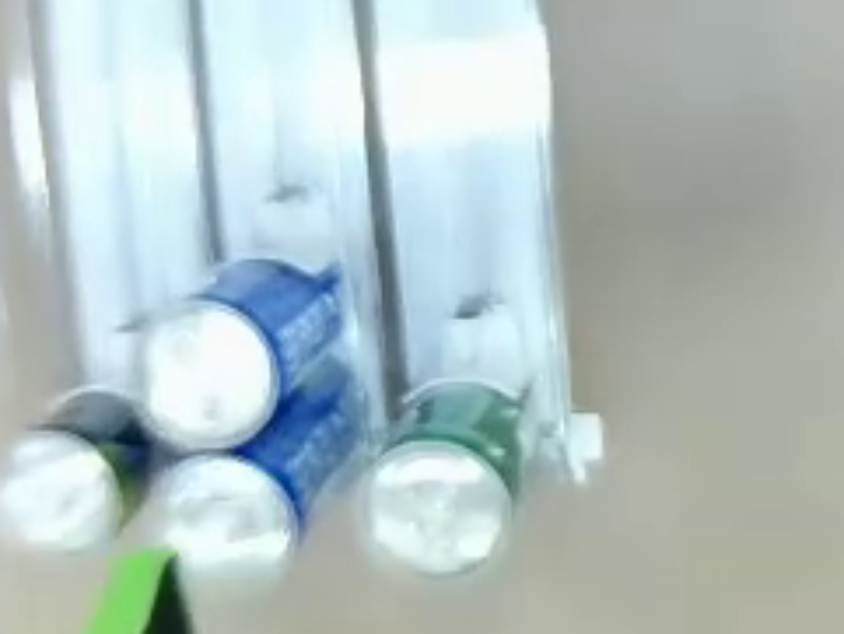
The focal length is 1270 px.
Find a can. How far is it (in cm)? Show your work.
Position in the image: (225, 355)
Edge pixels: (200, 298), (279, 397)
Size in the image = √((279 − 200)² + (397 − 298)²) = 127 px
Physical size ≈ 4.2 cm
Distance = focal length × physical size / size in the image = 1270 × 4.2 / 127 = 42.0 cm
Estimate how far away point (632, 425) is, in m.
0.548
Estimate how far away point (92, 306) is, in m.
0.548
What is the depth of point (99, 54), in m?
0.536
